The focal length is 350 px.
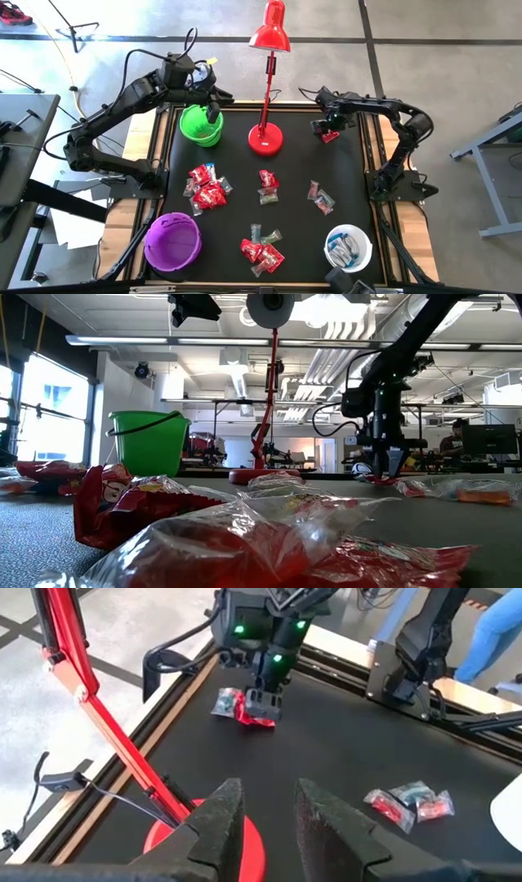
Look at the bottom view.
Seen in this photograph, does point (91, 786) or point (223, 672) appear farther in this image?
point (223, 672)

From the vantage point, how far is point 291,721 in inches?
24.62

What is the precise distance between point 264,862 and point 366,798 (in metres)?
0.207

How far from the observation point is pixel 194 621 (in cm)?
223.8

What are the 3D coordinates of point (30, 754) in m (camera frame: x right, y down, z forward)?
(-0.958, 0.084, 1.401)

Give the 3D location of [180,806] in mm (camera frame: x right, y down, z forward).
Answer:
(-83, 73, 355)

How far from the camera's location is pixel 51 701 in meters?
1.591

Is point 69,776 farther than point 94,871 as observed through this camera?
Yes

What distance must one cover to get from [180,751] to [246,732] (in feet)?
0.380

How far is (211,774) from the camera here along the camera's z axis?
20.54 inches

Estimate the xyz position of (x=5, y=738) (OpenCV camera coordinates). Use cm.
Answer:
(-108.8, 1.6, 142.0)

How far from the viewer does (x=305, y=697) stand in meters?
0.671

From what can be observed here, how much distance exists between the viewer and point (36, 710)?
1542 millimetres

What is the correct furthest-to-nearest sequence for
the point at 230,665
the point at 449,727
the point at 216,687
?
the point at 449,727 > the point at 216,687 > the point at 230,665

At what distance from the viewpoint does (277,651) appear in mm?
493

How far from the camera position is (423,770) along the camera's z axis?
61.7 centimetres

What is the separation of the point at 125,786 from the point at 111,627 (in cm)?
183.6

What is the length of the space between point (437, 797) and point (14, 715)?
167.9 cm

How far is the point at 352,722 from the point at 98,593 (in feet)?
7.154

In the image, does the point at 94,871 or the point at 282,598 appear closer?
the point at 94,871

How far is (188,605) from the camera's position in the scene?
2332 millimetres

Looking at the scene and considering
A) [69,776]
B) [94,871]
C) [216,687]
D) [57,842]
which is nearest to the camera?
[94,871]

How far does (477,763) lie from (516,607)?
125.6cm
